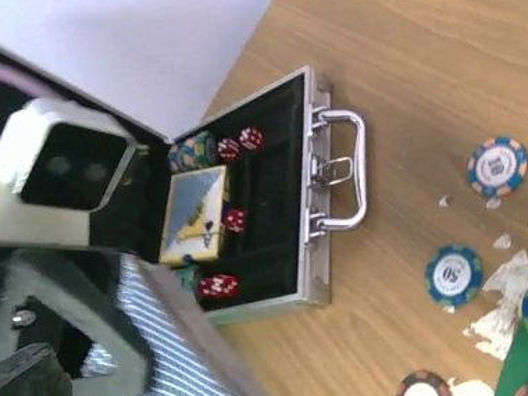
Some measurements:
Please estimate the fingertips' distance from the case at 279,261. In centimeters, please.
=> 34.6
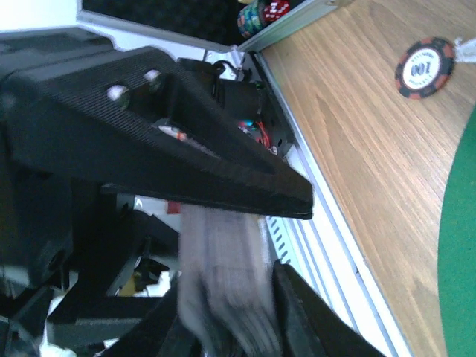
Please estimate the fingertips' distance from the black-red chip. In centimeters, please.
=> 19.2
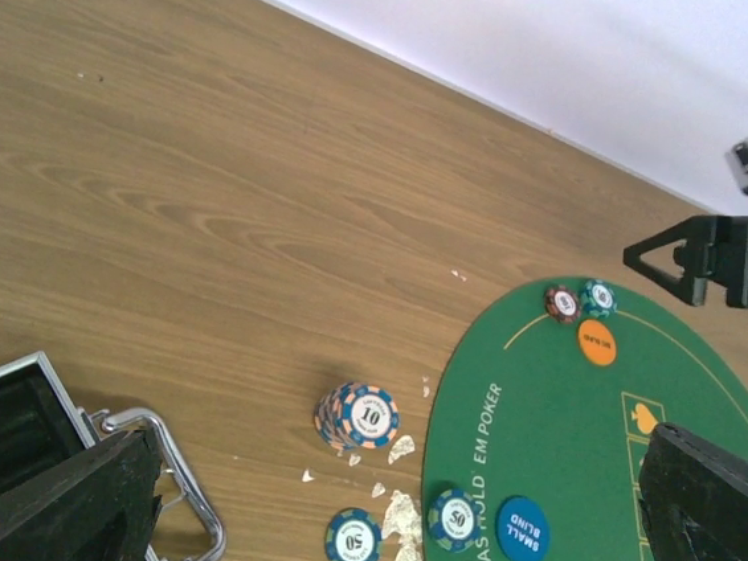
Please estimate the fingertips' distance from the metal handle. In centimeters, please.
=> 27.3
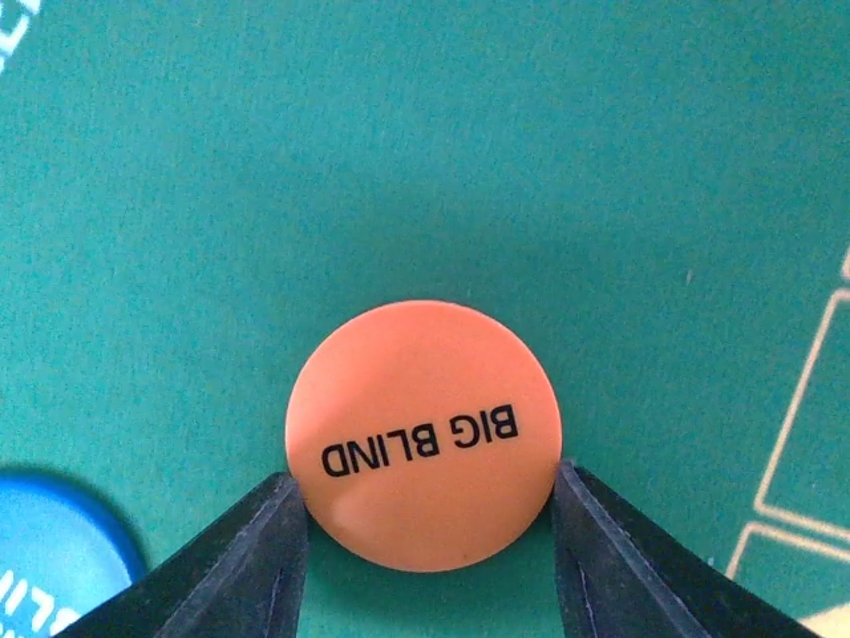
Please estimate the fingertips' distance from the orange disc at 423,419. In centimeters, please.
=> 1.8
